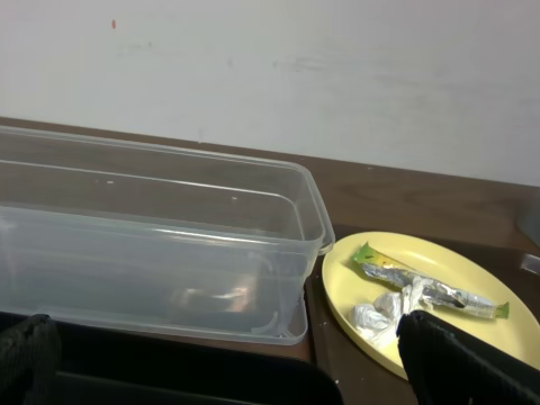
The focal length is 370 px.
range to the yellow plate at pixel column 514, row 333 from gripper tips - 338mm
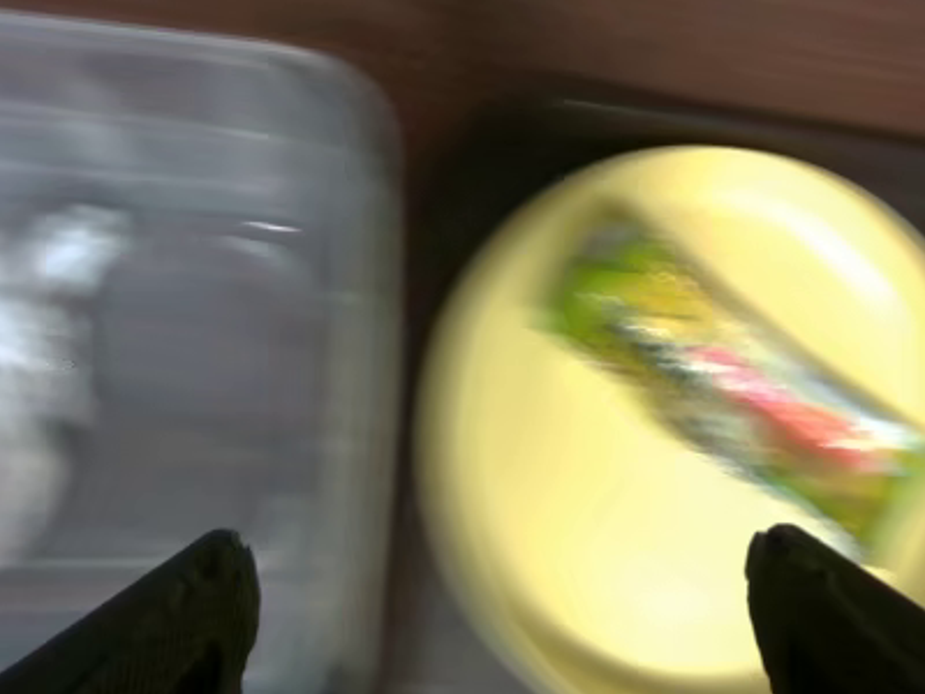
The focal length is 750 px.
range to the yellow plate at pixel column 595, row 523 from gripper tips - 154mm
